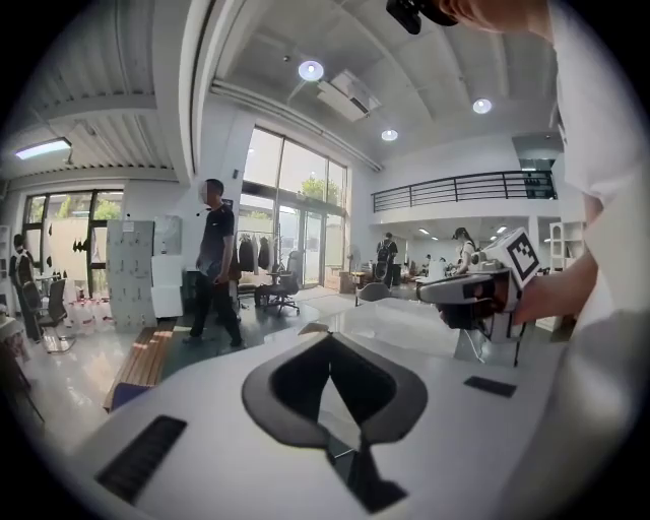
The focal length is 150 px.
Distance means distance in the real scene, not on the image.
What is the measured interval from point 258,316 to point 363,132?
663.8 cm

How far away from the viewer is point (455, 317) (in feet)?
0.627

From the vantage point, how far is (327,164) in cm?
474.3

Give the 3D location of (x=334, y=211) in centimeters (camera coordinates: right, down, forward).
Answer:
(24.5, -158.6, 504.5)

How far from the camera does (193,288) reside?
227.1 centimetres

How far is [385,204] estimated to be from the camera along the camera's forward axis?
5484 millimetres

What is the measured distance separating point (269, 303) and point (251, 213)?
2.091 metres

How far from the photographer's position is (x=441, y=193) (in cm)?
394.6

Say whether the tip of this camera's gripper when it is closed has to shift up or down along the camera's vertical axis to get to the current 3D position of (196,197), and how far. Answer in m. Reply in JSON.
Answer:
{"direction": "up", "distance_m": 1.219}

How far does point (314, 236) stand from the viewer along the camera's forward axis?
4605 millimetres

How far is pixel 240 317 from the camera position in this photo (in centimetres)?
229.0

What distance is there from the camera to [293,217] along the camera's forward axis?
408.9 cm

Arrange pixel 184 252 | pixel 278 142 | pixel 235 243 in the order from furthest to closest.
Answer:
1. pixel 278 142
2. pixel 235 243
3. pixel 184 252

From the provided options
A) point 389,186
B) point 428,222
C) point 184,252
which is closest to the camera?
point 184,252

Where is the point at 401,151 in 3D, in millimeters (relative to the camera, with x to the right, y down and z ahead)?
(2808, -4049, 4782)

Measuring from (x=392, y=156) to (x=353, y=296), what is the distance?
542.3 centimetres

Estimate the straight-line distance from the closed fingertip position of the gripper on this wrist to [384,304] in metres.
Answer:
1.181

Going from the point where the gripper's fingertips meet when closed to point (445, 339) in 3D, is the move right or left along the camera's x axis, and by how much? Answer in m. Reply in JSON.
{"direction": "right", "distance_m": 0.572}

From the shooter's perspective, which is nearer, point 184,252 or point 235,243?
point 184,252

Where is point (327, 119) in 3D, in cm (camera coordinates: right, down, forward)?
(0.4, -446.6, 390.8)

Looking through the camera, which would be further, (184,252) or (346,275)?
(346,275)

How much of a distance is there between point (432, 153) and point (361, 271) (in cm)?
477.1

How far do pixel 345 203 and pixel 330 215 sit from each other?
2.841 feet

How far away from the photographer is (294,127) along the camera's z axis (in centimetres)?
349.1

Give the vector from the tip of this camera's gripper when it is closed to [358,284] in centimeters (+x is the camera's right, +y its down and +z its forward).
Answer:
(95.0, 77.3, 459.4)

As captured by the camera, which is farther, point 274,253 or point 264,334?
point 274,253

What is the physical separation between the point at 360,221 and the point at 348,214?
1.777 ft
